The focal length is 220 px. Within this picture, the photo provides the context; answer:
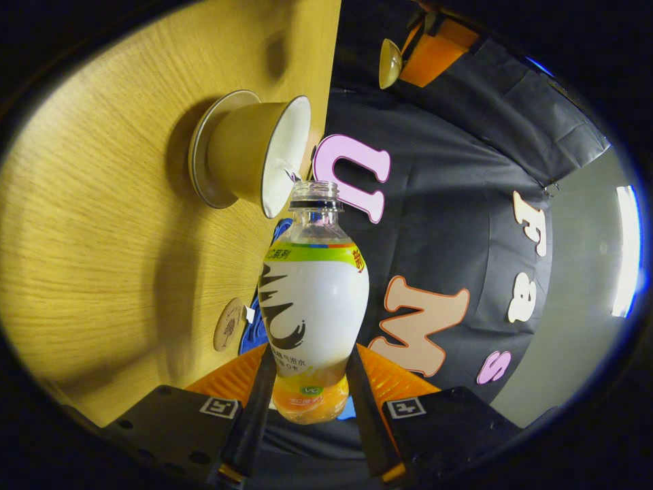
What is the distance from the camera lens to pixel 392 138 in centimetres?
64.0

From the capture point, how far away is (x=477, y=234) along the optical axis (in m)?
0.651

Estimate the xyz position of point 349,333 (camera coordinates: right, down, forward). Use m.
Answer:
(0.013, 0.053, 0.106)

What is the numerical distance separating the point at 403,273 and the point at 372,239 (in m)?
0.166

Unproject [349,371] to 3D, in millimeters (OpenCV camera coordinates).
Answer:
(15, 84, 106)

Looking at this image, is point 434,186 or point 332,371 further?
point 434,186

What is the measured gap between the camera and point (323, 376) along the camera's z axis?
10.2 centimetres

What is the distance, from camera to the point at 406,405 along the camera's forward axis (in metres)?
0.058

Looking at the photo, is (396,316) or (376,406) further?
(396,316)

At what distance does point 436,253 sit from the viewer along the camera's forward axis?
66.4 cm

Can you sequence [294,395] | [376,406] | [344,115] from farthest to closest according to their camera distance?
1. [344,115]
2. [294,395]
3. [376,406]

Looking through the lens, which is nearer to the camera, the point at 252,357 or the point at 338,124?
the point at 252,357

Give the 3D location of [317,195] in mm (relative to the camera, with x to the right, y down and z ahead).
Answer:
(-4, -28, 108)

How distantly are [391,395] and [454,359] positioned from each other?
31.97 inches

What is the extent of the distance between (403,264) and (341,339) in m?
0.615

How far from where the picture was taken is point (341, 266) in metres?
0.099

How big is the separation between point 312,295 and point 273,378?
0.213ft

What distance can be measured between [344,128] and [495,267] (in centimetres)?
80.8

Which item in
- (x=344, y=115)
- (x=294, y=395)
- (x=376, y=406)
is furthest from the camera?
(x=344, y=115)

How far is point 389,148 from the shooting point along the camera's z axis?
25.36 inches

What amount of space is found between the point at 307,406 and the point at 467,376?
903 mm

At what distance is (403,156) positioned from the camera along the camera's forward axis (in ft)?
2.122

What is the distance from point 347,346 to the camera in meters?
0.108
